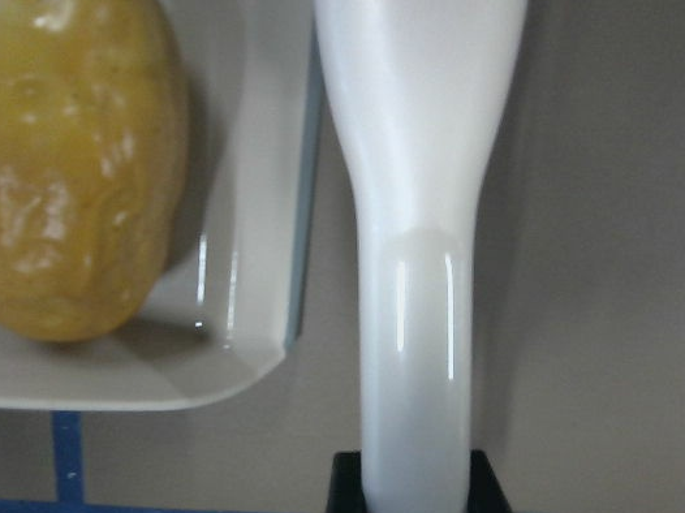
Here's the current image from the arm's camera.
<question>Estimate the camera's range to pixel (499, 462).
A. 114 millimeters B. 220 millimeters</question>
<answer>B.</answer>
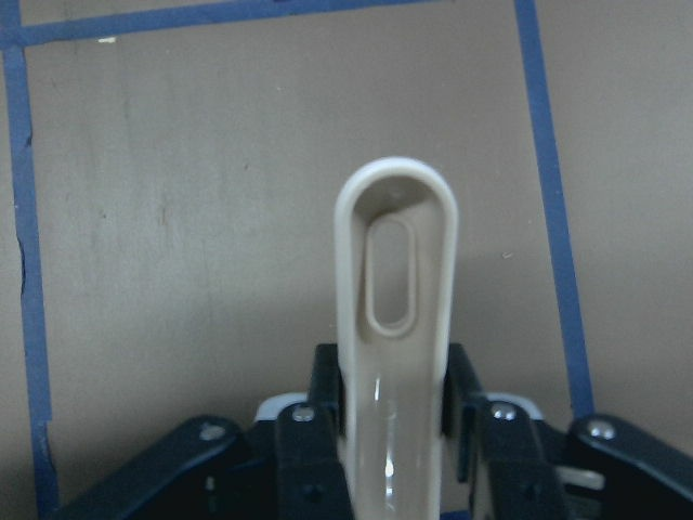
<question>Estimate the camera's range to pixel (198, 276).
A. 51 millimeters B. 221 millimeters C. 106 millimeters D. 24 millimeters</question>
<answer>B.</answer>
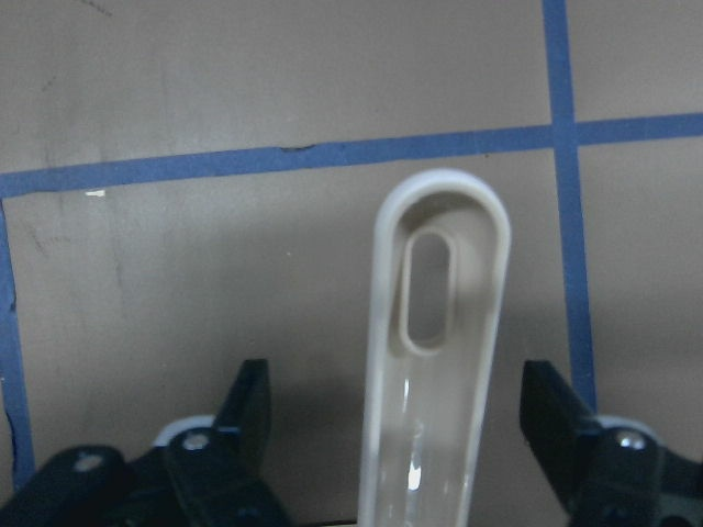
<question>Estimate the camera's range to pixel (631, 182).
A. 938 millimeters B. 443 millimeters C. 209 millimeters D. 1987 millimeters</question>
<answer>C.</answer>
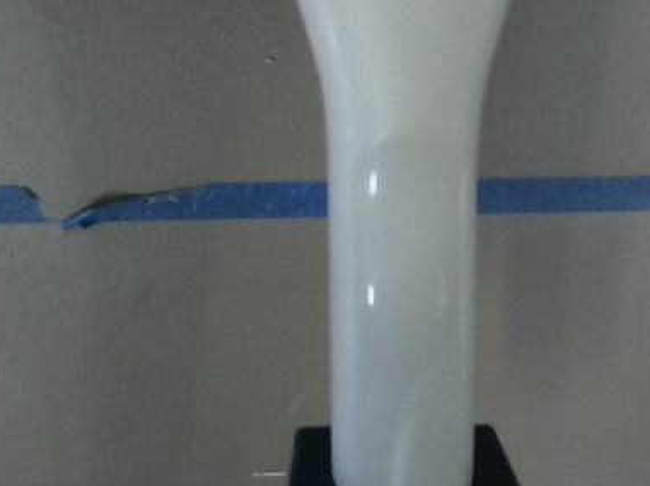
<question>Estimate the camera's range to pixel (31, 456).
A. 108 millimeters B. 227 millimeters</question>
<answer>B.</answer>
